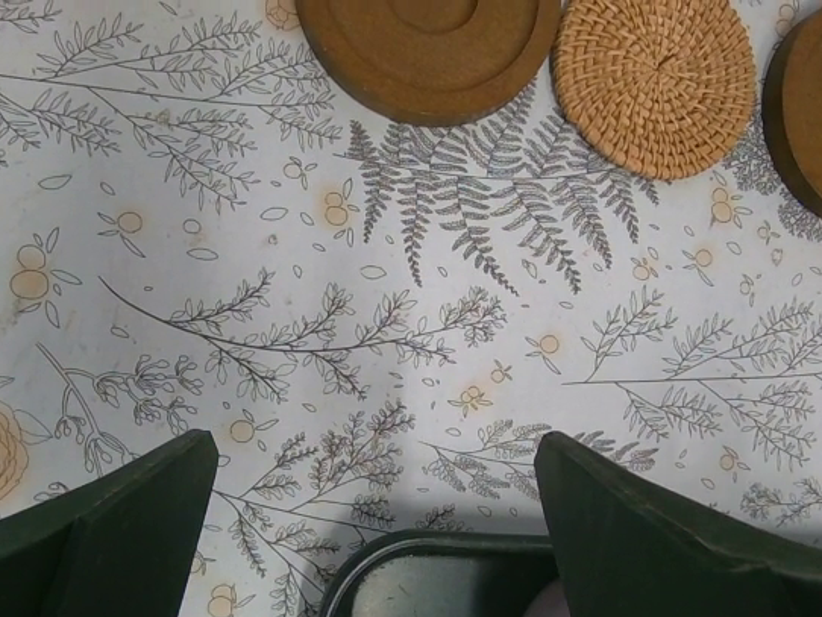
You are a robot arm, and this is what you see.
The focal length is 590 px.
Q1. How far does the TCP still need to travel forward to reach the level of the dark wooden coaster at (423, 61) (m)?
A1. The dark wooden coaster at (423, 61) is 0.164 metres ahead.

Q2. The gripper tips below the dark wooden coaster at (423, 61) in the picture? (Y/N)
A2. Y.

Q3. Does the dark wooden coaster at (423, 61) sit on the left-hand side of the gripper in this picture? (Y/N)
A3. N

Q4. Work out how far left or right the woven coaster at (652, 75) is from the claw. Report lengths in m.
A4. Maybe 0.121 metres right.

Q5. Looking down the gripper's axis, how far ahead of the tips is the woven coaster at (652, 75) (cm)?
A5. That'd be 18.4 centimetres.

